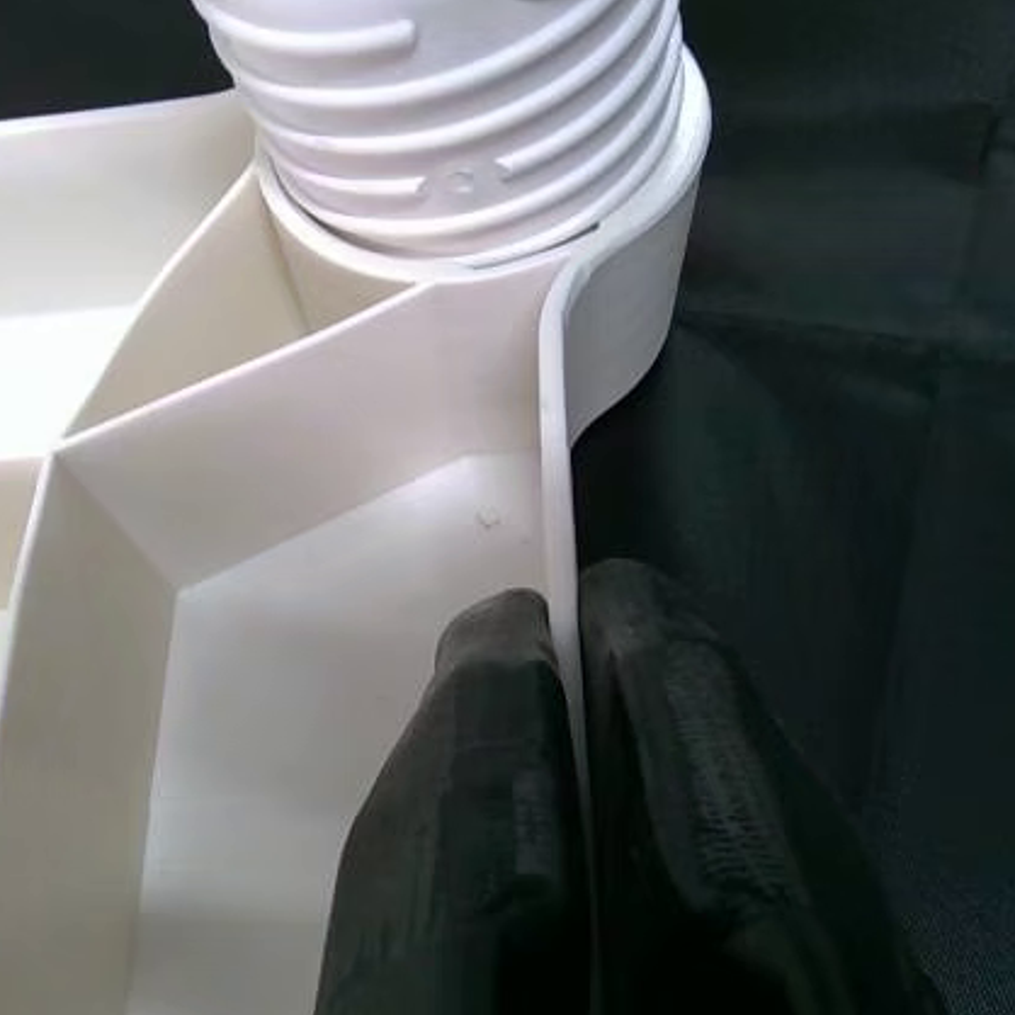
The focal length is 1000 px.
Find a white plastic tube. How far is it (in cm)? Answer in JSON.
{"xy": [465, 120], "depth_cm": 10.7}
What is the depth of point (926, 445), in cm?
14.5
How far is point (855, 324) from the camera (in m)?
0.16
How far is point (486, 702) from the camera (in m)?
0.07
